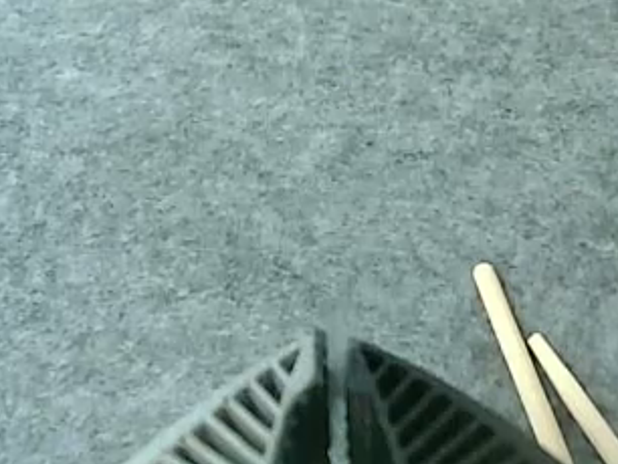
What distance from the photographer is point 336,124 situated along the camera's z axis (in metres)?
0.26

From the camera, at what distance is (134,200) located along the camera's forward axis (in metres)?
0.26

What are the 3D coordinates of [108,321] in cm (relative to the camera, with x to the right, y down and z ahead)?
(-5.1, 2.3, 23.8)

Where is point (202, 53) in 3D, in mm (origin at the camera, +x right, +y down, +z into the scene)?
(-32, -54, 279)

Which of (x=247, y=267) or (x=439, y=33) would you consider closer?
(x=247, y=267)

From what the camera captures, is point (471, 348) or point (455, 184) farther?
point (455, 184)

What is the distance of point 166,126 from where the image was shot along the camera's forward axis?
0.876 ft

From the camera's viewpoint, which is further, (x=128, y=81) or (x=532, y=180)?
(x=128, y=81)

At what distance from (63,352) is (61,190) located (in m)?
0.05

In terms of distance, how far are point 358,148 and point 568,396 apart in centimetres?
9.0

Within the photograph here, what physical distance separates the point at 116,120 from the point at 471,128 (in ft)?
0.34

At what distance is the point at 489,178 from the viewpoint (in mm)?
241

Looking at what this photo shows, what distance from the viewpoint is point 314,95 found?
0.868 feet

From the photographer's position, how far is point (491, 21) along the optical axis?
10.57 inches

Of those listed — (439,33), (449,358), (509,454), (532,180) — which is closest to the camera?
(509,454)

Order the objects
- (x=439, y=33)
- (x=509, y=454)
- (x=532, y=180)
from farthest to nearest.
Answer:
(x=439, y=33)
(x=532, y=180)
(x=509, y=454)

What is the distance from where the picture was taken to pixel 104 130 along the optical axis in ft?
0.89

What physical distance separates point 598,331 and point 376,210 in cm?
6.6

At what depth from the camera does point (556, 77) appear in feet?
0.83

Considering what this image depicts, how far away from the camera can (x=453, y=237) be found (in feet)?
0.77

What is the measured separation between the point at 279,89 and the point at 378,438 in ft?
0.55

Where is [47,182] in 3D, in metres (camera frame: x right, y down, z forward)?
(-0.072, -0.014, 0.264)

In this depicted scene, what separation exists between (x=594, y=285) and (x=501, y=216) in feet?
0.10
